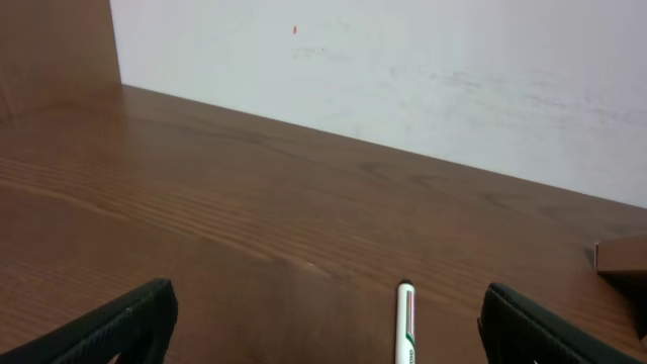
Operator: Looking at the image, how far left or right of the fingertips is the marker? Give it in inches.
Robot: right: 2.6
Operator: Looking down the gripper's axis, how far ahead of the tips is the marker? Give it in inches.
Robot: 4.5
